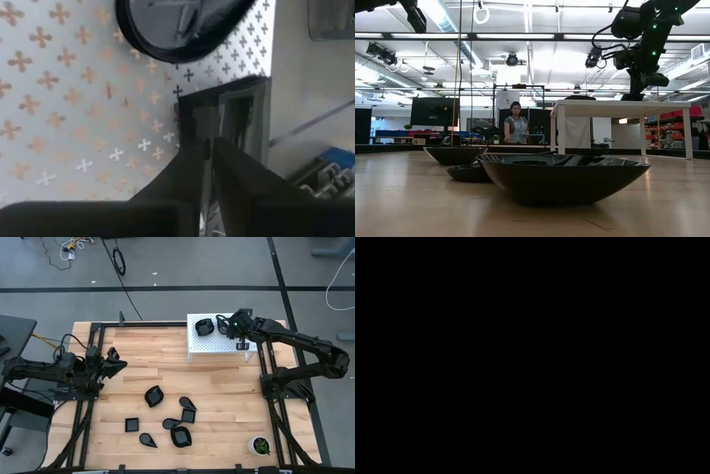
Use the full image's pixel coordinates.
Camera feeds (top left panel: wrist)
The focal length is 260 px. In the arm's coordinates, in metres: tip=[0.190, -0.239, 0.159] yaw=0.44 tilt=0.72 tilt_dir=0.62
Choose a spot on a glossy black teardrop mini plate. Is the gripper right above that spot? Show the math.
Glossy black teardrop mini plate: pixel (181, 8)
Spot straight below the gripper: (156, 125)
Offset right in the image ≈ 0.000 m
Offset up in the image ≈ 0.059 m
Image right, in the arm's axes = (cos(yaw), sin(yaw)) = (cos(0.44), sin(0.44)) = (0.905, 0.426)
Image up, in the arm's axes = (-sin(yaw), cos(yaw)) = (-0.426, 0.905)
Move = offset right · image right + offset up · image up = 0.000 · (0.905, 0.426) + 0.059 · (-0.426, 0.905) = (-0.025, 0.053) m
New position = tip + move = (0.190, -0.239) + (-0.025, 0.053) = (0.165, -0.186) m
Length of the move = √((-0.025)² + 0.053²) = 0.059 m
Lined up (within 0.02 m)? 0.059 ≥ 0.02, so no
